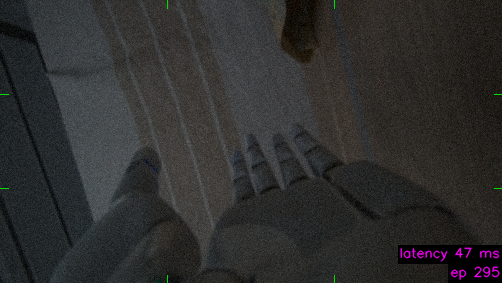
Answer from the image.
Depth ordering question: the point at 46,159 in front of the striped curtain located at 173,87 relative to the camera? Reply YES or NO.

NO

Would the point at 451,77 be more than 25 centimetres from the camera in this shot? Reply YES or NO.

NO

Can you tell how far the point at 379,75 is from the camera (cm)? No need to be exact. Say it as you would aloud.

Eighteen centimetres

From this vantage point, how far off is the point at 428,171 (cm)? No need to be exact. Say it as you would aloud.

Fifteen centimetres

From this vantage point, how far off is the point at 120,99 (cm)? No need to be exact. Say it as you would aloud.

Fifty-eight centimetres

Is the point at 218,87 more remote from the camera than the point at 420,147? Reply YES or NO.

YES

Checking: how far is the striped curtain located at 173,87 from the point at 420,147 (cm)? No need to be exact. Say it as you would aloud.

Fifty-eight centimetres

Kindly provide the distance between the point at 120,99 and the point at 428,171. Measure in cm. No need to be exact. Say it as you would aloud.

Seventy-four centimetres

